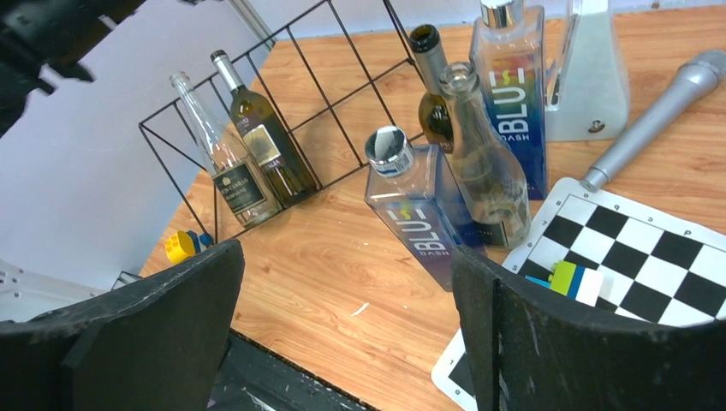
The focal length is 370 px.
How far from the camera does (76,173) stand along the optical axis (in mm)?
737

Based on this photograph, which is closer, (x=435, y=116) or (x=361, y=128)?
(x=435, y=116)

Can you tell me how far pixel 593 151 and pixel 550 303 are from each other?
52.9cm

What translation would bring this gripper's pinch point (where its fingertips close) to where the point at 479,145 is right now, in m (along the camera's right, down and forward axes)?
(0.118, -0.072, 0.192)

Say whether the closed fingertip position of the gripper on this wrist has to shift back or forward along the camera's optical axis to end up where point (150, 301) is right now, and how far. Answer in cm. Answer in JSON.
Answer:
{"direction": "back", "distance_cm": 6.5}

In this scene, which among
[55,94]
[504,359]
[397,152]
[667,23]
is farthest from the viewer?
[55,94]

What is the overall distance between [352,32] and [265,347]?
2.423 ft

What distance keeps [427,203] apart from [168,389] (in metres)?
0.222

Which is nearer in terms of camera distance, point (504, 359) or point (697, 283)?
point (504, 359)

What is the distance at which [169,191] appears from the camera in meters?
0.906

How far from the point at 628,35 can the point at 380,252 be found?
0.522 metres

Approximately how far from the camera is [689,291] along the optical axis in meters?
0.400

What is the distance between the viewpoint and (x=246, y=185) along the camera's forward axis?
64.7 cm

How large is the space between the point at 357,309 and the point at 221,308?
45.2 centimetres

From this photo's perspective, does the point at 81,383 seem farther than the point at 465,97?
No

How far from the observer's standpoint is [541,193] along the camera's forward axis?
500 mm

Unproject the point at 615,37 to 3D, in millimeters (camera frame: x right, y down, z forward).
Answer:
(291, -189, 413)

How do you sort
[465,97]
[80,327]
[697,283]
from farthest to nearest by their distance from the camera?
[697,283] → [465,97] → [80,327]

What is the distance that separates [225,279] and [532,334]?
0.099 meters

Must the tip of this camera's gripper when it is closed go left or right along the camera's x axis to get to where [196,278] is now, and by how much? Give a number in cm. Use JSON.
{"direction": "left", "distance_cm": 4.2}

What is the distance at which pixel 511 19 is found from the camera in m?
0.299

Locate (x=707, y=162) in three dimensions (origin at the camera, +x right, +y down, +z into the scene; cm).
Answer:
(43.1, -5.1, 45.0)

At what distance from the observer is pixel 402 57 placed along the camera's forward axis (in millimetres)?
775

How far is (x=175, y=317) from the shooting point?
0.096m

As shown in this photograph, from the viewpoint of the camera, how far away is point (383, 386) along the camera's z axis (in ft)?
1.609

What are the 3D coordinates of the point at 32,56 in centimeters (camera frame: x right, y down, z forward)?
(-24.4, -11.0, 27.3)

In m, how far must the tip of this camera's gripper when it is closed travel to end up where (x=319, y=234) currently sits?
0.510
